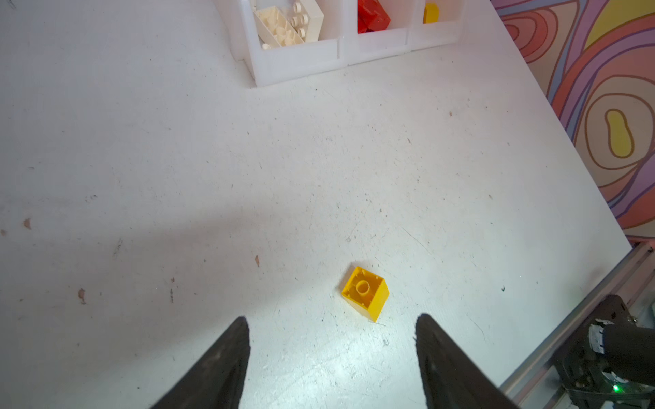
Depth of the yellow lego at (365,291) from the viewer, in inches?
~8.7 inches
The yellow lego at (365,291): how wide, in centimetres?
~4.0 centimetres
